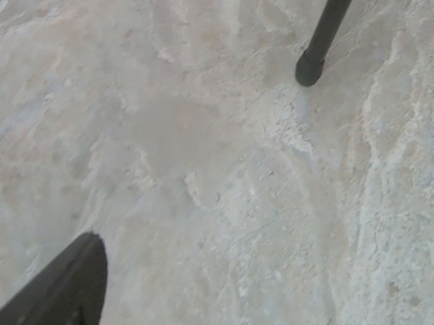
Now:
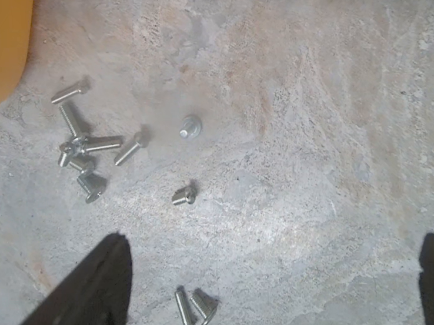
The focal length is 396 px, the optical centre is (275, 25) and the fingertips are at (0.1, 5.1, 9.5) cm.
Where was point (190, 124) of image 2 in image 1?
out of view
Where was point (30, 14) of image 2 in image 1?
out of view
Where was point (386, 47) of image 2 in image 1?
[211, 306]
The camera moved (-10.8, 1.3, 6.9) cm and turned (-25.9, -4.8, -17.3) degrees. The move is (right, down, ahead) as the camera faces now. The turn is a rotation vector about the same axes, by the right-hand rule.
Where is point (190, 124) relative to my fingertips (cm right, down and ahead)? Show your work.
Match in image 1: out of view, so can't triangulate
Depth by eye: about 23.2 cm
Right of the camera: about -4.9 cm
Down from the camera: about 5.4 cm
Offset = (right, down, depth) - fingertips = (-4.9, 5.4, 23.2) - (0.1, 5.1, 9.5) = (-5.0, 0.3, 13.7) cm
Would closing now pinch that exact spot? no
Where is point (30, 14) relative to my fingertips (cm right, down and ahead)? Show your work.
Match in image 1: out of view, so can't triangulate
Depth by eye: about 23.1 cm
Right of the camera = (x - centre x) * depth / focal length = (30 - 275) * 23.1 / 396 = -14.3 cm
Down from the camera = (y - centre y) * depth / focal length = (14 - 25) * 23.1 / 396 = -0.6 cm
Offset = (right, down, depth) - fingertips = (-14.3, -0.6, 23.1) - (0.1, 5.1, 9.5) = (-14.4, -5.7, 13.6) cm
Would closing now pinch that exact spot? no
